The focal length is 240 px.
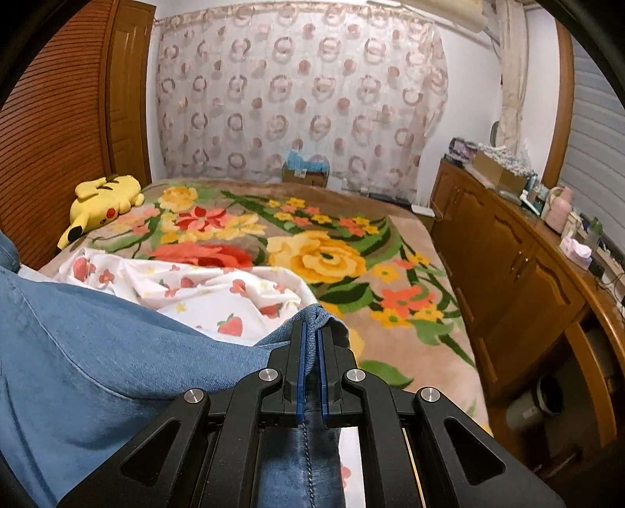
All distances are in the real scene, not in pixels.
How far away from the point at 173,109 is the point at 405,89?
5.743ft

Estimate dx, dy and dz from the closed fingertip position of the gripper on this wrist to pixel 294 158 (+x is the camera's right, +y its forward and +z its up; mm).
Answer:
(-129, 1603, 815)

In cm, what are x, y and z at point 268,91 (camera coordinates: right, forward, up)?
(-30.9, 144.9, 122.2)

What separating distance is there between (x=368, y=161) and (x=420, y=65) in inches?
35.65

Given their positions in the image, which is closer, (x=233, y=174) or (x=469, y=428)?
(x=469, y=428)

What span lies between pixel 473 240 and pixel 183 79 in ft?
7.55

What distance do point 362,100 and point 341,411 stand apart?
1.89 m

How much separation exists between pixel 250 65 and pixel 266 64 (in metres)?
0.11

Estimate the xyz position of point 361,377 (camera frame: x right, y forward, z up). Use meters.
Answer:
(0.018, 0.083, -0.040)

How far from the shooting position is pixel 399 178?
1.77 meters

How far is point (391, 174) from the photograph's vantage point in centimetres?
176.1

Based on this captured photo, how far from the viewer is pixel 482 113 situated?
139.5 cm

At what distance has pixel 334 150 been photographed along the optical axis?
1694 mm

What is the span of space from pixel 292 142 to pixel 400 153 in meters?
0.80

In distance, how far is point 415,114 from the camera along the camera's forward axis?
1499mm

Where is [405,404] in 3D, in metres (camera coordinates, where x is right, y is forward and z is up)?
(0.032, 0.073, -0.048)

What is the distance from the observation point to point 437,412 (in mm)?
63

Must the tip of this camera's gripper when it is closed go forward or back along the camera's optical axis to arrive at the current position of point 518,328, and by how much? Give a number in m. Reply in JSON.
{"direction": "forward", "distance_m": 0.693}

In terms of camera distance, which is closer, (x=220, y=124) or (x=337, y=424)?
(x=337, y=424)

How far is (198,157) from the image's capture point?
66.96 inches

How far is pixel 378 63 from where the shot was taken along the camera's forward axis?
130.8 cm

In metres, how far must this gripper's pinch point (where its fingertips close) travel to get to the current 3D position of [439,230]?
1.82

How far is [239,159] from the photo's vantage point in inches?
68.14

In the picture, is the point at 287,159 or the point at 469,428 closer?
the point at 469,428

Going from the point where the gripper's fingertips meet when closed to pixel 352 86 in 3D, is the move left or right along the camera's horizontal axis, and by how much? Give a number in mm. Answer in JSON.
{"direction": "right", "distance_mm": 282}
